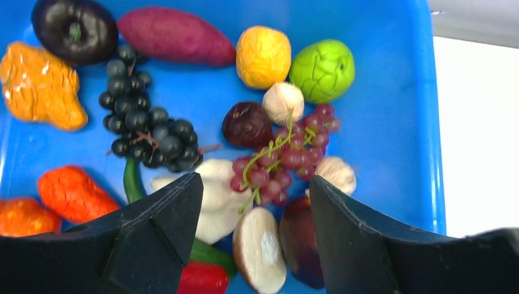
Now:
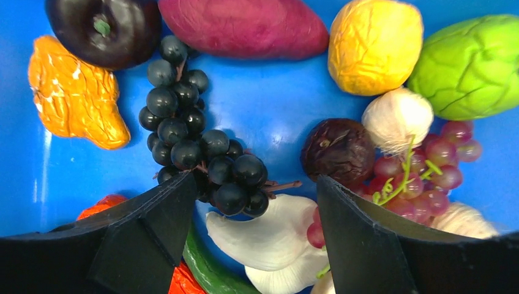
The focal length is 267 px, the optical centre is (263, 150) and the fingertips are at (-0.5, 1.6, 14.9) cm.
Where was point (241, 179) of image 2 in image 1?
[178, 133]
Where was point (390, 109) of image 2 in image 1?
[276, 92]
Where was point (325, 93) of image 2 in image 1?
[236, 88]
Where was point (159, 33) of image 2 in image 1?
[116, 43]
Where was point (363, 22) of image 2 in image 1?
[252, 39]
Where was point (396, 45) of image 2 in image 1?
[273, 52]
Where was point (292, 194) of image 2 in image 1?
[218, 158]
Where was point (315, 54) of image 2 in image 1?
[228, 64]
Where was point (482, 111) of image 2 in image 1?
[329, 92]
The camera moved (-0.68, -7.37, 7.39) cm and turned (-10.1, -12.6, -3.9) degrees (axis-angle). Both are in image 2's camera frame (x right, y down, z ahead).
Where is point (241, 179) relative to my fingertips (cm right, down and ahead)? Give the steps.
Match in image 1: (178, 133)
Lens distortion: small
Without the rotation = (178, 133) rotated by (10.1, 12.6, 3.9) degrees = (241, 83)
Shift in y = 83 - 179 = -96 px
Pixels from centre = 83 - 150 = -67 px
Depth = (focal length * move down - pixels from centre * move ahead) / shift = (267 * (-7.37) - (-67) * 7.39) / (-96) = (-1967.79 - (-495.13)) / (-96) = -1472.66 / (-96) = 15.3 cm
Right of the camera = (x - centre x) * depth / focal length = (241 - 263) * 15.3 / 267 = -1.3 cm
Down from the camera = (y - centre y) * depth / focal length = (179 - 150) * 15.3 / 267 = 1.7 cm
From the fingertips = (right, down, depth) - fingertips = (-1.3, 1.7, 15.3) - (-0.5, 1.6, 14.9) = (-0.8, 0.1, 0.4) cm
Would the fingertips close on that exact spot? yes
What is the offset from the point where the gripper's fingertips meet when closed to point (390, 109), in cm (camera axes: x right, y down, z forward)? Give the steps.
Match in image 1: (276, 92)
Lens distortion: small
Without the rotation = (276, 92) rotated by (10.1, 12.6, 3.9) degrees = (345, 40)
Shift in y = 40 - 109 = -69 px
Pixels from centre = 40 - 150 = -110 px
Depth = (focal length * move down - pixels from centre * move ahead) / shift = (267 * (-7.37) - (-110) * 7.39) / (-69) = (-1967.79 - (-812.9)) / (-69) = -1154.89 / (-69) = 16.7 cm
Right of the camera = (x - centre x) * depth / focal length = (390 - 263) * 16.7 / 267 = 7.9 cm
Down from the camera = (y - centre y) * depth / focal length = (109 - 150) * 16.7 / 267 = -2.6 cm
From the fingertips = (right, down, depth) - fingertips = (7.9, -2.6, 16.7) - (-0.5, 1.6, 14.9) = (8.4, -4.2, 1.8) cm
Would the fingertips close on that exact spot? no
